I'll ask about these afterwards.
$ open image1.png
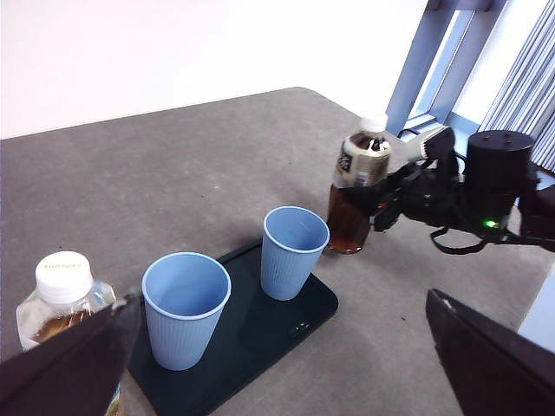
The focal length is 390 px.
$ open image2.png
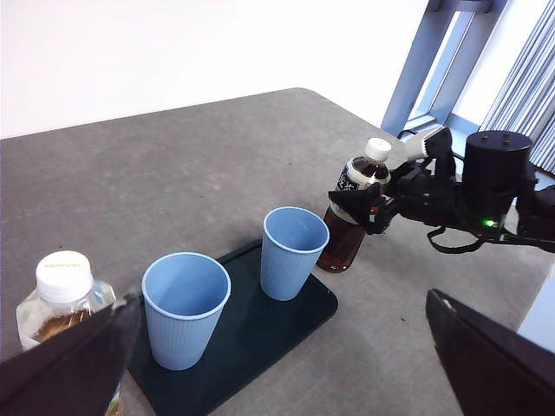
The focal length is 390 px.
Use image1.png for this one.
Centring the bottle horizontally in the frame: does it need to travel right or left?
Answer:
left
